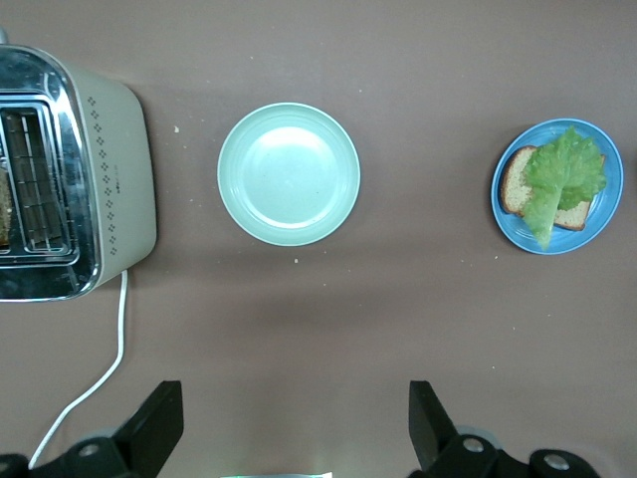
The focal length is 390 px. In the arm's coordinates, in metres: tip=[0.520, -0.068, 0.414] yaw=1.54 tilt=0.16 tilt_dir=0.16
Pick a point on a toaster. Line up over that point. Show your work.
Toaster: pixel (78, 221)
Spot straight below the gripper: (305, 217)
Error right in the picture ≈ -0.224 m
Error up in the picture ≈ 0.034 m
Picture right, in the arm's axes = (cos(yaw), sin(yaw)) = (cos(1.54), sin(1.54)) = (0.031, 1.000)
Picture up, in the arm's axes = (-sin(yaw), cos(yaw)) = (-1.000, 0.031)
Move = error right * picture right + error up * picture up = -0.224 * (0.031, 1.000) + 0.034 * (-1.000, 0.031) = (-0.041, -0.223) m
Target = tip + move = (0.520, -0.068) + (-0.041, -0.223) = (0.479, -0.291) m
Length of the move = sqrt((-0.041)^2 + (-0.223)^2) = 0.227 m
Lined up already (within 0.02 m)? 0.227 >= 0.02, so no
